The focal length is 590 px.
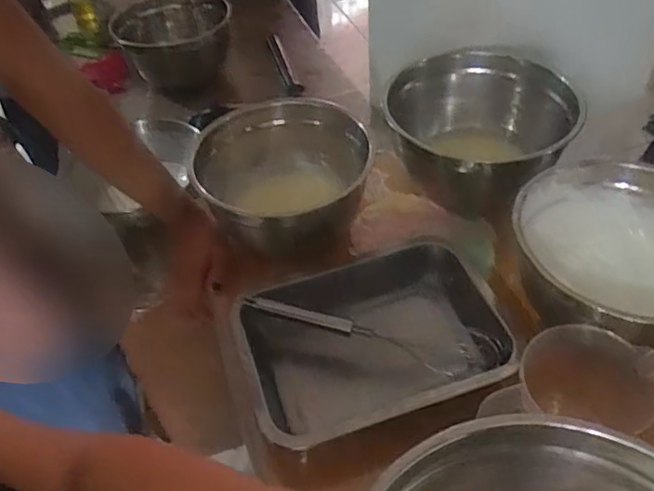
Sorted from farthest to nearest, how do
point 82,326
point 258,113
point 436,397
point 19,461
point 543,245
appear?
1. point 82,326
2. point 258,113
3. point 543,245
4. point 436,397
5. point 19,461

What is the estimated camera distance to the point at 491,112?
0.82 meters

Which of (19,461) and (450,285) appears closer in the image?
(19,461)

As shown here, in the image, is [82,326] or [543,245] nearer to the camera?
[543,245]

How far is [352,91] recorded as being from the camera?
127.5 cm

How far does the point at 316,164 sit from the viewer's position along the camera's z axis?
766 mm

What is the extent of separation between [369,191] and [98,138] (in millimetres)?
348

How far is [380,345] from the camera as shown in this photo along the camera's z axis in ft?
2.09

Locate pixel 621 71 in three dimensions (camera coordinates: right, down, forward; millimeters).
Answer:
(489, -289, 987)

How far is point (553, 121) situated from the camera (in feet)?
2.46

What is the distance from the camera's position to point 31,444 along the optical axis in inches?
12.73

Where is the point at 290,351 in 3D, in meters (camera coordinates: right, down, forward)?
(-0.040, 0.116, 0.647)

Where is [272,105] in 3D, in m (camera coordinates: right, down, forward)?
(-0.069, -0.178, 0.748)

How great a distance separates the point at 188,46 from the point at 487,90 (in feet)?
2.38

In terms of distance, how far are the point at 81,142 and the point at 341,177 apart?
1.033 ft

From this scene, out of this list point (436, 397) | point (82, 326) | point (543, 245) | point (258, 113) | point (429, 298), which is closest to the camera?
point (436, 397)

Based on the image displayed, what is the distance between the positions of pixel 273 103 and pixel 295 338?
0.31 meters

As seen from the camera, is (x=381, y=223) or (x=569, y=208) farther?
(x=381, y=223)

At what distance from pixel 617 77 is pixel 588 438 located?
0.80 metres

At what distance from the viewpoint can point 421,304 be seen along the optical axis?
672mm

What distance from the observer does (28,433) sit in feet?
1.07

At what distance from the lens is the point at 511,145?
77.8 centimetres

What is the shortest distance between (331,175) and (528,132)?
25.9cm
